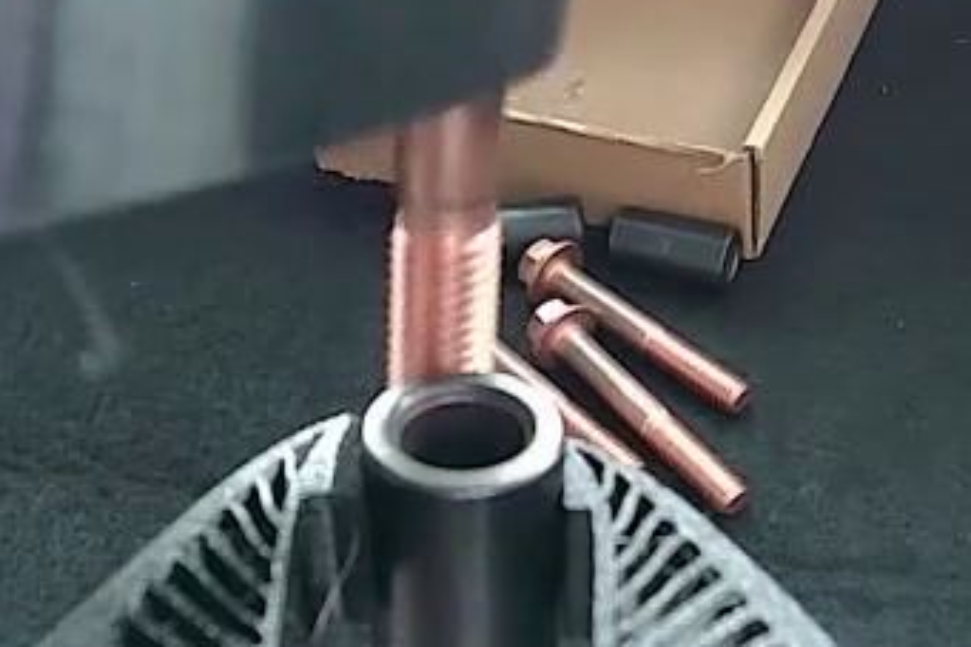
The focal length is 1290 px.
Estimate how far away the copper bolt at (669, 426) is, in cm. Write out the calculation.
Physical size ≈ 7.6 cm
Opposite edges: (536, 309), (744, 491)
Size in the image = √((744 - 536)² + (491 - 309)²) = 276 px
Depth = focal length × physical size / size in the image = 1290 × 7.6 / 276 = 35.5 cm
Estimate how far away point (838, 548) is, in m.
0.317
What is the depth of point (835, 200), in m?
0.411
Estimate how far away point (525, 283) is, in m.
0.381
